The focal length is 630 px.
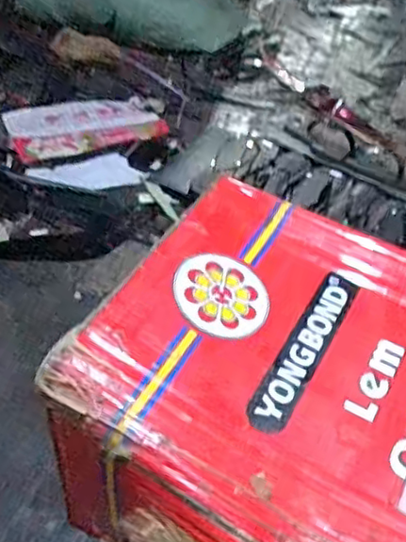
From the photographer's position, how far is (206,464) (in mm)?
344

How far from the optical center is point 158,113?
1425 millimetres

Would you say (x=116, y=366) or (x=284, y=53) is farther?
(x=284, y=53)

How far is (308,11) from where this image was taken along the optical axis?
188.5 centimetres

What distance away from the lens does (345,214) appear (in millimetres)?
1165

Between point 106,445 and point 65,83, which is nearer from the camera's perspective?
point 106,445

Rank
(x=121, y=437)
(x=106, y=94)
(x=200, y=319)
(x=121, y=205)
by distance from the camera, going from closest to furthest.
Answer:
(x=121, y=437) < (x=200, y=319) < (x=121, y=205) < (x=106, y=94)

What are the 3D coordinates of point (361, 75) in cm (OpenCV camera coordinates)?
(40.3, -49.3, 163.2)

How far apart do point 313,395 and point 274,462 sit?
2.08 inches

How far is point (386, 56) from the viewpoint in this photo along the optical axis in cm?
173.3

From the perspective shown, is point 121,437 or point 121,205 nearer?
point 121,437

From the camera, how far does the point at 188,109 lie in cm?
144.3

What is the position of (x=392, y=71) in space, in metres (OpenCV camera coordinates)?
(0.489, -0.512, 1.656)

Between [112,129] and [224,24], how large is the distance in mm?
451

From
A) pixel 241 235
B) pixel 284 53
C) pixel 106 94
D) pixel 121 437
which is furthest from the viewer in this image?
pixel 284 53

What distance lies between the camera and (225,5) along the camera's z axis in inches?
61.31

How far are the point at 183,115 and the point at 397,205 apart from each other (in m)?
0.52

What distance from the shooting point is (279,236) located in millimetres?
464

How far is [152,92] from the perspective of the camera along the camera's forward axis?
1.48 metres

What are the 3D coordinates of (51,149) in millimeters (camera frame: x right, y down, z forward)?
(-302, -240, 1280)

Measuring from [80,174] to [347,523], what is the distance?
0.98 metres

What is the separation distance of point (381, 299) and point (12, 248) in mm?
788

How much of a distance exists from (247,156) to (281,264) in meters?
0.83
